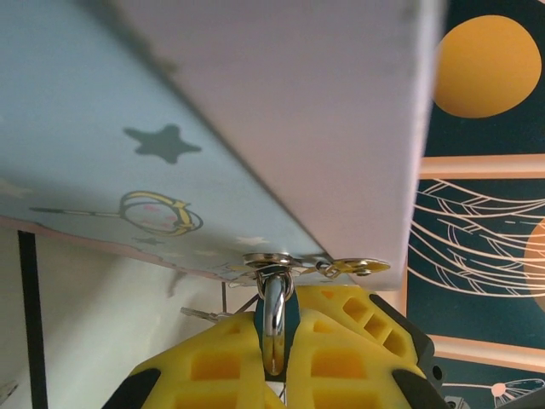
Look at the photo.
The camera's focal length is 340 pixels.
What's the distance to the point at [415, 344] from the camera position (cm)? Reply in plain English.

Looking through the camera, the point at [415, 344] is about 15.6 cm away.

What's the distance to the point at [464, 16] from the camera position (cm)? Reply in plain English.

The estimated depth of the point at [464, 16] from the camera is 59.7 cm.

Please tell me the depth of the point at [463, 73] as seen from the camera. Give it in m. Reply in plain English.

Looking through the camera, the point at [463, 73] is about 0.605 m away.

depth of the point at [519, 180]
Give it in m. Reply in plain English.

The estimated depth of the point at [519, 180] from the camera is 0.589 m.

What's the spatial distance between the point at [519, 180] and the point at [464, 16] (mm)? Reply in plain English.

The Euclidean distance from the point at [519, 180] to the point at [464, 16] measures 308 mm.

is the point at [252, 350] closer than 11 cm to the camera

Yes

